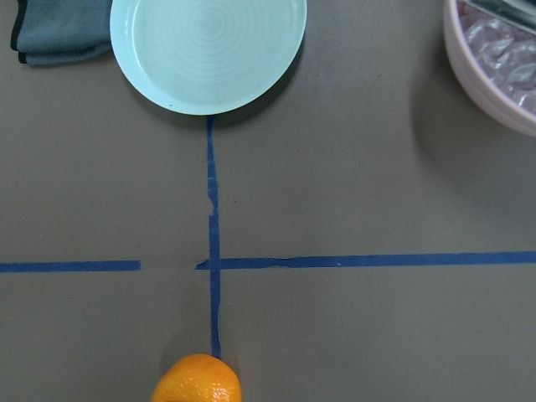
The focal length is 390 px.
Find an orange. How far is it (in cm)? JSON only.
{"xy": [199, 377], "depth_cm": 31.0}
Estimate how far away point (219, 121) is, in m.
0.369
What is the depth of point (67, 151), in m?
0.387
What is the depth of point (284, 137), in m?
0.360
